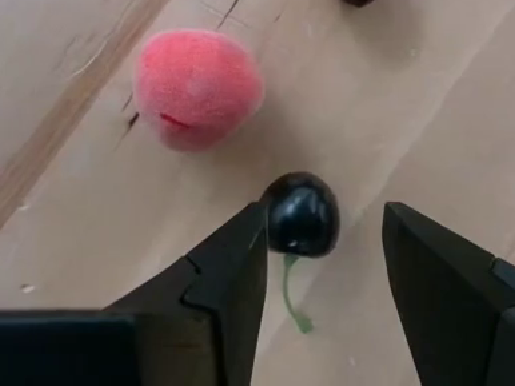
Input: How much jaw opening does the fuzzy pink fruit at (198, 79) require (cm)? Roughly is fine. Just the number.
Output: 3
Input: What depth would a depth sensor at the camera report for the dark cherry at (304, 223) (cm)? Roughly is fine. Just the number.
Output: 12
